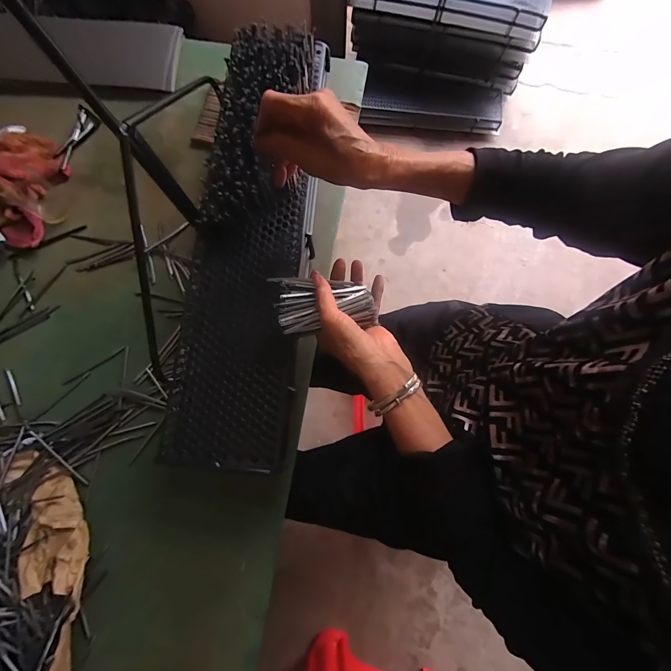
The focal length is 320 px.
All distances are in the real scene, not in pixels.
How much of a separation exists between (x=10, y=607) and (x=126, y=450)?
20.6 centimetres

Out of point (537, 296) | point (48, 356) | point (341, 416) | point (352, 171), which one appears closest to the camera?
point (352, 171)

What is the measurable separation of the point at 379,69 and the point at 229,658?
5.708 ft

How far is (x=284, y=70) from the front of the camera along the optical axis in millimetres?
422

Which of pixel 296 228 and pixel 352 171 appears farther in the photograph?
pixel 296 228

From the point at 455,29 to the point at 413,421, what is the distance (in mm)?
1373

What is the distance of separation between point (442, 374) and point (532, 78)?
1.736 meters

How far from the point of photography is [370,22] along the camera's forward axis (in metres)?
1.108

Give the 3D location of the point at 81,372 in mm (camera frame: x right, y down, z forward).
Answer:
(-369, 53, 466)

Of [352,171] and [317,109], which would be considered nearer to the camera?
[317,109]

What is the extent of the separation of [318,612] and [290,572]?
13.3 centimetres

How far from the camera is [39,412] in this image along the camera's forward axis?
45.3cm

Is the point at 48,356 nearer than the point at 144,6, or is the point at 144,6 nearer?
the point at 48,356

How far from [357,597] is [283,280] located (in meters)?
0.979

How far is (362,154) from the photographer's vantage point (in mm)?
309

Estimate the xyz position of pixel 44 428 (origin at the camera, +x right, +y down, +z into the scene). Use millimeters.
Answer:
(-405, 130, 445)

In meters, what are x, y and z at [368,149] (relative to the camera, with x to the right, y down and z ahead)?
(0.032, -0.181, 0.311)

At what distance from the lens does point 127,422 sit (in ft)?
1.481

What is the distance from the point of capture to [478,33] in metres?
1.050

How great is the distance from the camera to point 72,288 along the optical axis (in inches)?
19.60

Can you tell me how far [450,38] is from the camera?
1.097 meters

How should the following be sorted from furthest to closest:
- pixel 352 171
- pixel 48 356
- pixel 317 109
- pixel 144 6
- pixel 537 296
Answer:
pixel 144 6, pixel 537 296, pixel 48 356, pixel 352 171, pixel 317 109

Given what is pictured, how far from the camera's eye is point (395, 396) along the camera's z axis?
311mm
